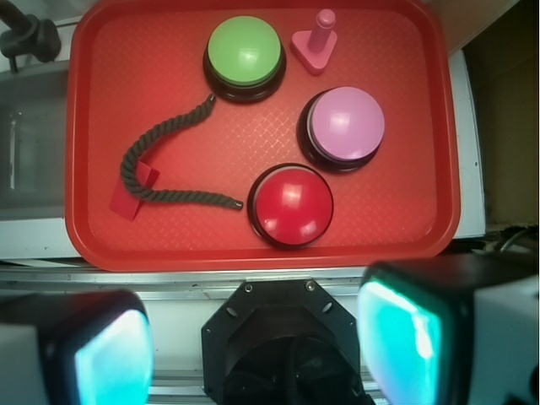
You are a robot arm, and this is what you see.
Input: How wide is the pink button at (346,123), so I know how far to open the claw? In centimeters, please.
Output: 7.2 centimetres.
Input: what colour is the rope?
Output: dark grey, slightly greenish
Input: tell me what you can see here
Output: a red tray holds three round push buttons, one green, one pinkish purple and one red, plus a curved piece of dark rope, a small red block and a pink piece with a triangular base. there's a sink to the left of the tray. parts of the gripper show along the bottom, with two glowing blue-green pads.
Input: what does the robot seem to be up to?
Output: it looks like the gripper is hovering over a tray of objects, maybe about to press or pick one up.
Input: Estimate the red button at (293,206)'s real width, not how big it looks in the image. In centimeters, please.
Output: 8.0 centimetres.
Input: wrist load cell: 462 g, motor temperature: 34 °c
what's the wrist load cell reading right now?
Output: the wrist load cell reads 462 g.
